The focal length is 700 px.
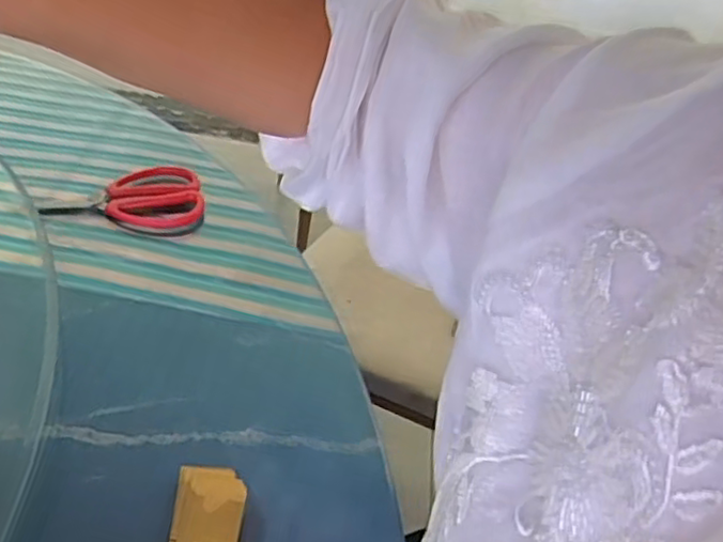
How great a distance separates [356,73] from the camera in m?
0.343

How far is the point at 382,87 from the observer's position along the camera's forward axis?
0.337 metres

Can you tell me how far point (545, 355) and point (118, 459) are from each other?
291 millimetres

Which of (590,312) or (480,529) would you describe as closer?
(590,312)

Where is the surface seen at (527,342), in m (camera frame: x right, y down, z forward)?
(0.067, 0.028, 0.291)

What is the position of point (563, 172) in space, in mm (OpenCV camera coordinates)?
(75, -37, 264)

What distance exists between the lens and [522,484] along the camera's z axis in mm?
298

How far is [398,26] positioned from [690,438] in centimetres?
21.8

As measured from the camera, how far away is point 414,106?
32.8 cm

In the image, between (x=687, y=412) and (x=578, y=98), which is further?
(x=578, y=98)

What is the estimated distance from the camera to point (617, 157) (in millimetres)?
250

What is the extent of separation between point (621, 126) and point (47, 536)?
37.4cm

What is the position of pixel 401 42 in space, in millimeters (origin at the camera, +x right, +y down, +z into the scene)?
(19, -110, 327)

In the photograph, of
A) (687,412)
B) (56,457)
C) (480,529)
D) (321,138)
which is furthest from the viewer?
(56,457)

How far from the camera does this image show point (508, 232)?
285 mm

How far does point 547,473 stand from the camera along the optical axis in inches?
11.03

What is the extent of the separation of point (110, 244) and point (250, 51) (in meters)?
0.327

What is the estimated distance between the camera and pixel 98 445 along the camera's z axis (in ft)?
1.472

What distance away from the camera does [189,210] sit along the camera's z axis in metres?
0.638

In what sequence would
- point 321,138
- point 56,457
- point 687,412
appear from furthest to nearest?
point 56,457 → point 321,138 → point 687,412

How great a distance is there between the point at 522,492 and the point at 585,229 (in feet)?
0.367

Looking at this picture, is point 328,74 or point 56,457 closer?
point 328,74

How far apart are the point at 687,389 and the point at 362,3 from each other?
22.5 centimetres
